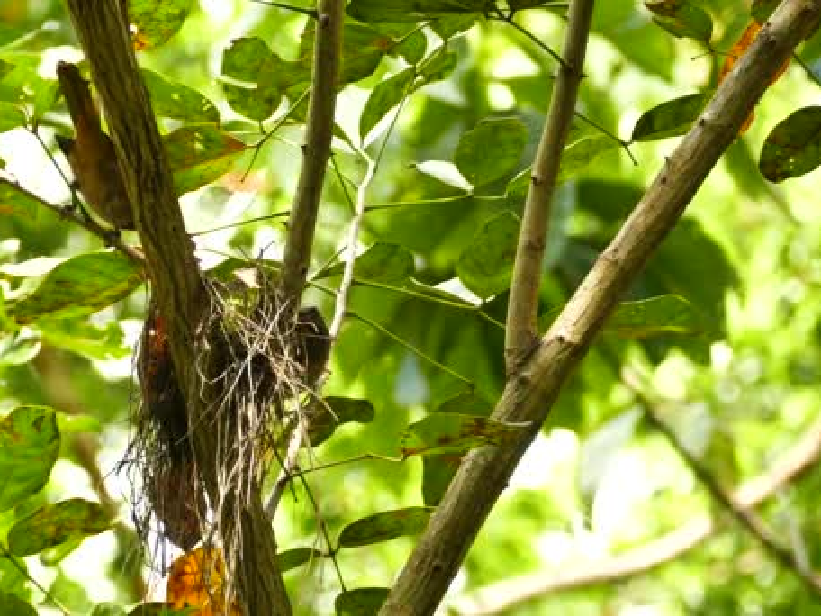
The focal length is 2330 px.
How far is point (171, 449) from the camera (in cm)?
151.5
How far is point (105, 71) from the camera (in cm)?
135.8
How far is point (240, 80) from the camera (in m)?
1.629
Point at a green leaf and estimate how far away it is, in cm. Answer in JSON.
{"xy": [81, 287], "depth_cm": 154.2}
